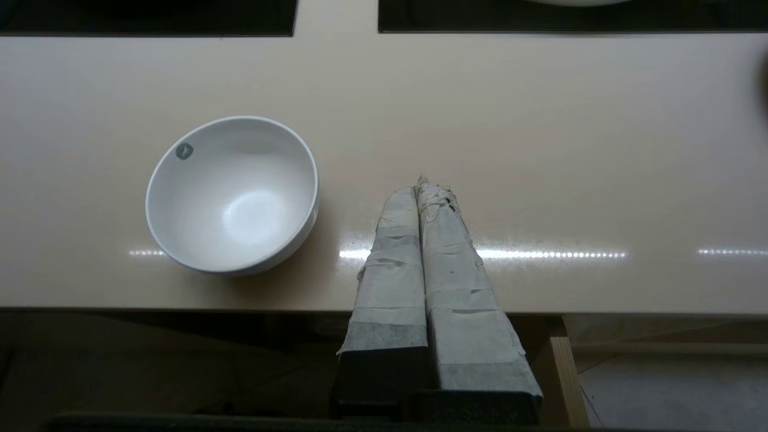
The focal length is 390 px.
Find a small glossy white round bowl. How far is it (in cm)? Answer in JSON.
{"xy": [233, 203], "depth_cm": 30.7}
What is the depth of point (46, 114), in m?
0.353
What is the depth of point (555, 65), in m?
0.378
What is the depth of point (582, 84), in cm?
37.0
